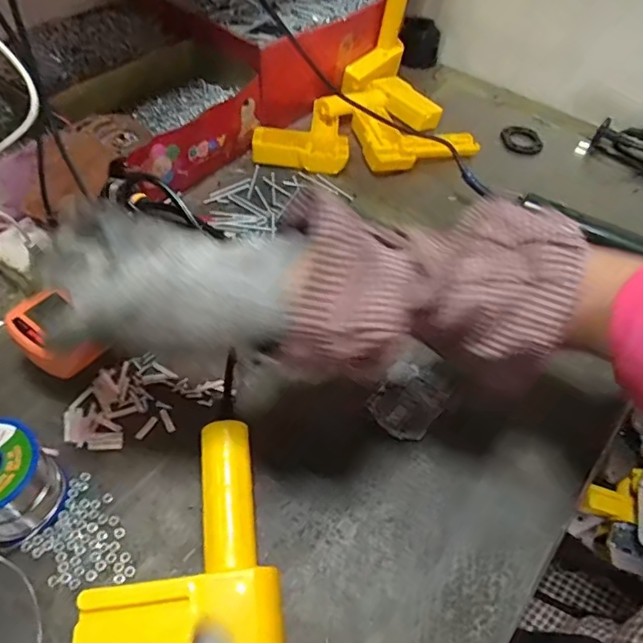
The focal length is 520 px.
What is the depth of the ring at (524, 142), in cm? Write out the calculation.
Edge pixels: (499, 137), (543, 144)
Actual span ≈ 6.0 cm
Span in the image = √((543 − 499)² + (144 − 137)²) = 45 px
Distance = focal length × actual span / span in the image = 520 × 6.0 / 45 = 69.3 cm
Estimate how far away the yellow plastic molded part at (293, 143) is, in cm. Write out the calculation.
Edge pixels: (252, 139), (348, 139)
Actual span ≈ 12.2 cm
Span in the image = 348 − 252 = 96 px
Distance = focal length × actual span / span in the image = 520 × 12.2 / 96 = 66.1 cm
